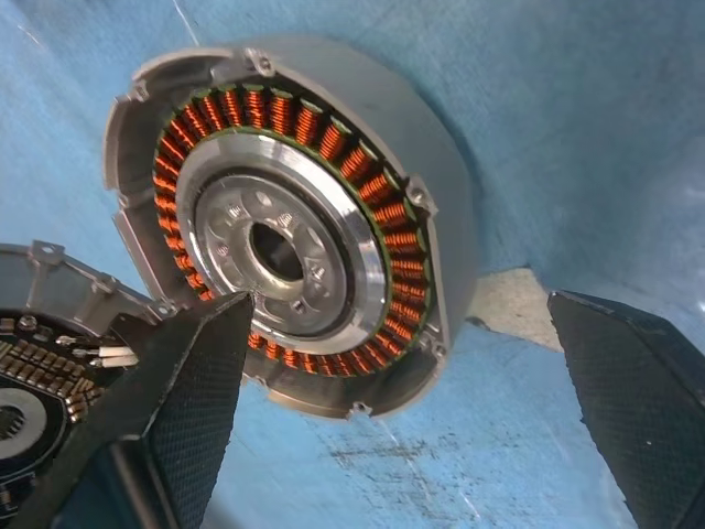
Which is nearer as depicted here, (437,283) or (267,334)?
(437,283)

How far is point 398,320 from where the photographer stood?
0.10 meters

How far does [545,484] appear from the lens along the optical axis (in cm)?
16.1

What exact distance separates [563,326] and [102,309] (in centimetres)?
11.9

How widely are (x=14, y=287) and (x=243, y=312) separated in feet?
0.20

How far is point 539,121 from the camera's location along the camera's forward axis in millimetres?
90

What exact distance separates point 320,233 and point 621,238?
67 mm

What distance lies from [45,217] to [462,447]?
0.23m

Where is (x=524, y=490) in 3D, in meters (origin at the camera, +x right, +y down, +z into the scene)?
(0.067, 0.087, 0.169)

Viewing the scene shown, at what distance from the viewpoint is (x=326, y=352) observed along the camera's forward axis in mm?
117

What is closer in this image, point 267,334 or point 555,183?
point 555,183

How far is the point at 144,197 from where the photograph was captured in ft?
0.39

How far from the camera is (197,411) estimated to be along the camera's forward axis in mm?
71

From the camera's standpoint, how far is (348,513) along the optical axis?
0.26m

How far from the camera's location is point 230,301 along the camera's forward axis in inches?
3.68

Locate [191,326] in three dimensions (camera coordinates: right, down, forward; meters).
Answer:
(-0.029, 0.010, 0.076)

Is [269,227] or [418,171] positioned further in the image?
[269,227]

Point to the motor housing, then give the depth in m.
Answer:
(292,226), 0.097 m
